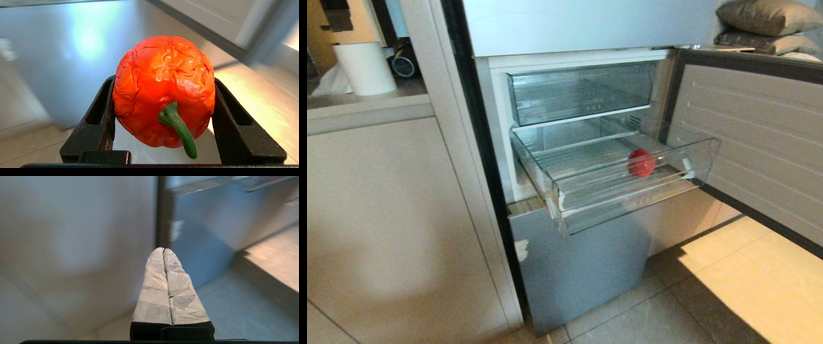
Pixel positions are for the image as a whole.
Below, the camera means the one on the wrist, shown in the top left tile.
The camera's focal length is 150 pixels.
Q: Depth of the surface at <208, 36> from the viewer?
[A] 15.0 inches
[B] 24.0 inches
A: [A] 15.0 inches
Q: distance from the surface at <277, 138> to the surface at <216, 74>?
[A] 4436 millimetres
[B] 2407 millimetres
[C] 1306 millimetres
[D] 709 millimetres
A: [D] 709 millimetres
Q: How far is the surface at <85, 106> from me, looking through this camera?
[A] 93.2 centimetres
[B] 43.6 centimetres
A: [A] 93.2 centimetres
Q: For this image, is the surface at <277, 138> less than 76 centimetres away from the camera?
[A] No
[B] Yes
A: [A] No
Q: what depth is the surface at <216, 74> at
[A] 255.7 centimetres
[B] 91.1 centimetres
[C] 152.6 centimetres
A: [C] 152.6 centimetres
